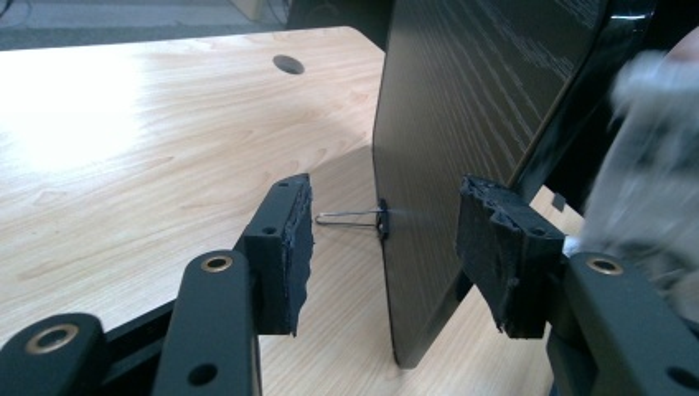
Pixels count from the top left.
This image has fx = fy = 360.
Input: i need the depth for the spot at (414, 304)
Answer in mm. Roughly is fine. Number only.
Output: 256
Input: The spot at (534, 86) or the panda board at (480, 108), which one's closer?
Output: spot at (534, 86)
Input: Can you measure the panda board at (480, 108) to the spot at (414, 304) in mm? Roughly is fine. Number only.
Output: 149
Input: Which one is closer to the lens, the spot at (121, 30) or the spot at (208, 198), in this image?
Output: spot at (208, 198)
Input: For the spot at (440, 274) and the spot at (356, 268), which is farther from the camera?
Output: spot at (356, 268)
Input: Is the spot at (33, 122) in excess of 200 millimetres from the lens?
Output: Yes
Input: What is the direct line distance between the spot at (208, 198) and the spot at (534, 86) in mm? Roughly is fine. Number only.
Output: 292
